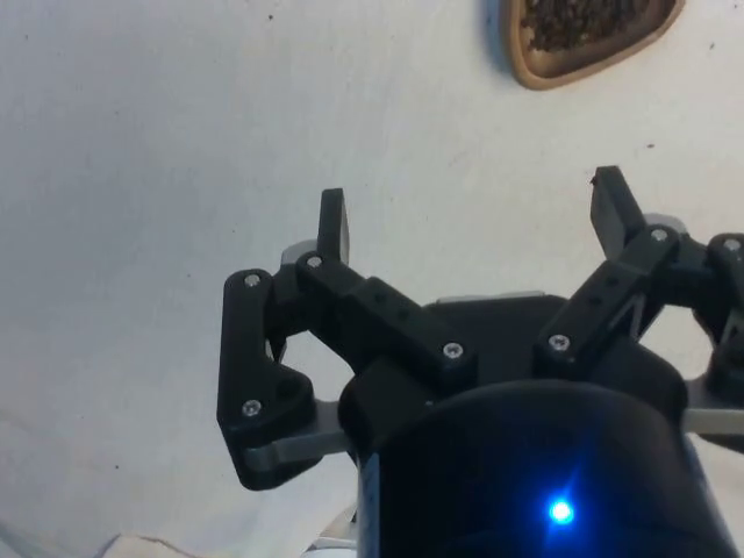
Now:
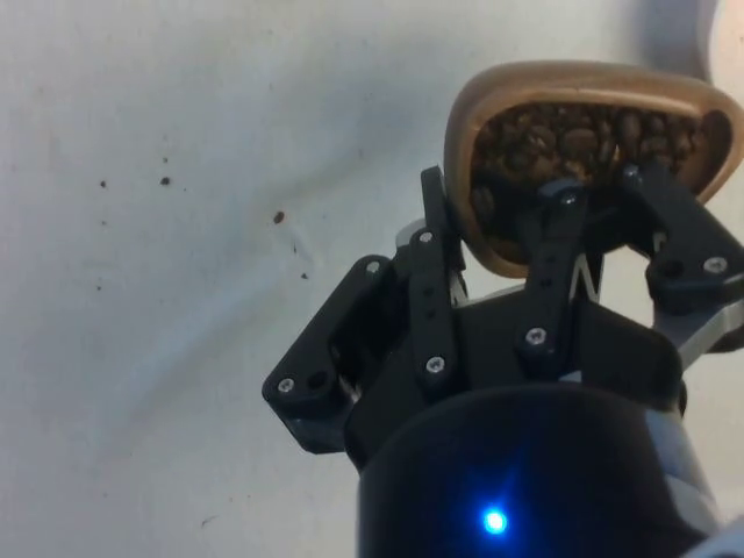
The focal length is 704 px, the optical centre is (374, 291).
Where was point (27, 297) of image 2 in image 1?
[194, 20]
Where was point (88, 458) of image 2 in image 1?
[189, 232]
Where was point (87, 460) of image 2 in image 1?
[187, 235]
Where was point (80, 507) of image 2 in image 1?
[159, 288]
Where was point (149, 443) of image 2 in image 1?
[259, 227]
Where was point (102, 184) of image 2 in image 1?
out of view
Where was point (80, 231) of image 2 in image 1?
out of view
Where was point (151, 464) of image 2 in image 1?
[252, 252]
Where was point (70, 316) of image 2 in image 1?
[232, 56]
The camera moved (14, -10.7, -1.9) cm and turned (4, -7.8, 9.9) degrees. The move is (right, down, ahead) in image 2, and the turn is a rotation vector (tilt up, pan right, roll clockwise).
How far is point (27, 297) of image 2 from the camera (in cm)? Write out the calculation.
In image 1: (194, 20)
Lens distortion: small
Without the rotation = (194, 20) rotated by (-4, 7.8, -9.9) degrees = (258, 107)
Disparity in x = 258 - 27 = 231 px
Pixels from centre = 258 - 374 = -116 px
Depth = (focal length * move right - pixels from centre * move ahead) / disparity = (704 * 14 - (-116) * (-1.9)) / 231 = (9856 - 220.4) / 231 = 9635.6 / 231 = 41.7 cm
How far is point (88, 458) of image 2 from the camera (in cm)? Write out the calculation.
In image 1: (189, 232)
Lens distortion: small
Without the rotation = (189, 232) rotated by (-4, 7.8, -9.9) degrees = (285, 306)
Disparity in x = 285 - 88 = 197 px
Pixels from centre = 285 - 374 = -89 px
Depth = (focal length * move right - pixels from centre * move ahead) / disparity = (704 * 14 - (-89) * (-1.9)) / 197 = (9856 - 169.1) / 197 = 9686.9 / 197 = 49.2 cm
